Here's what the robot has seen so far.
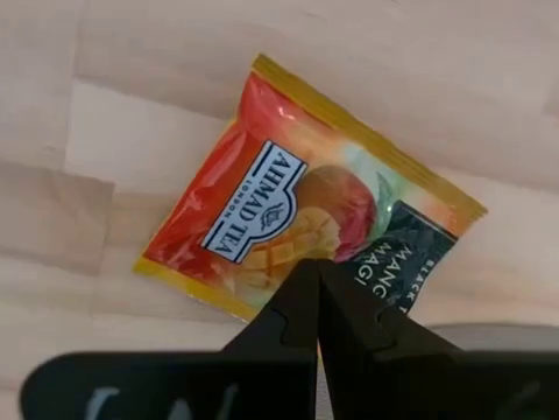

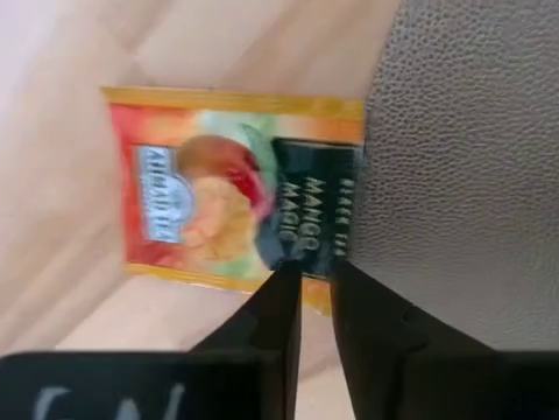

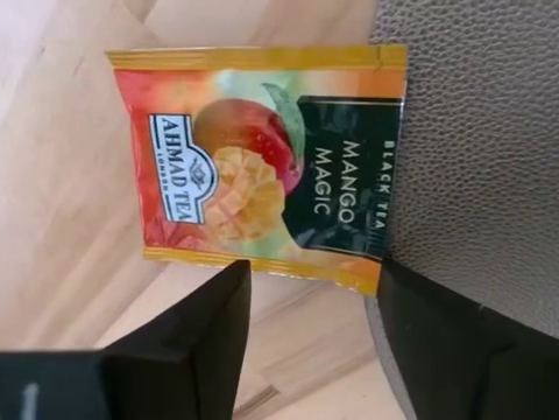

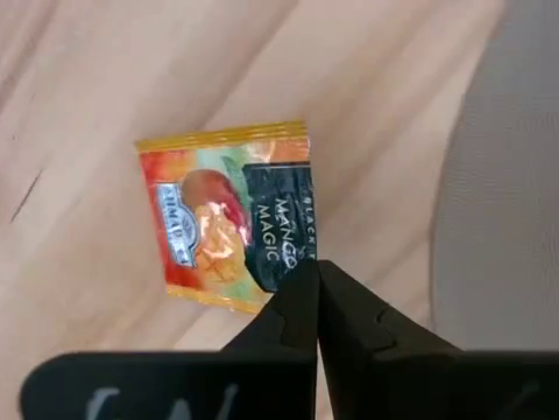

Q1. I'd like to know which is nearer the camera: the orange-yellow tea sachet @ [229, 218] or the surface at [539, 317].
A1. orange-yellow tea sachet @ [229, 218]

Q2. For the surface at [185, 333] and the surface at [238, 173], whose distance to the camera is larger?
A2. surface at [185, 333]

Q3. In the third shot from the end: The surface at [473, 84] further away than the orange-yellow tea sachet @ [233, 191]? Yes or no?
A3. No

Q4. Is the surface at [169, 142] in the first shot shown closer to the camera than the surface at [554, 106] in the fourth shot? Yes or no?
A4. Yes

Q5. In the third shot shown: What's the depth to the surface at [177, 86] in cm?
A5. 9.8

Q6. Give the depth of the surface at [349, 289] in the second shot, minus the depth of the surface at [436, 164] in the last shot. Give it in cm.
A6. -5.0

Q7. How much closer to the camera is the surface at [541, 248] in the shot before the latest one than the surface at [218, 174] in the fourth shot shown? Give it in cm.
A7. 3.1

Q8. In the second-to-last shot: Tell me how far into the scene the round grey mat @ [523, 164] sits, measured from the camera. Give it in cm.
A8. 8.6

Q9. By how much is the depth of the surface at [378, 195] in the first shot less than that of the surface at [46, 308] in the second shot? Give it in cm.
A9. 5.6

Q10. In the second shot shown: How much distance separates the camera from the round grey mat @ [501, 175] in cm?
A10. 9.3

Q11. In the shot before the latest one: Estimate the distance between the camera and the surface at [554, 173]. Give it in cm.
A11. 8.6

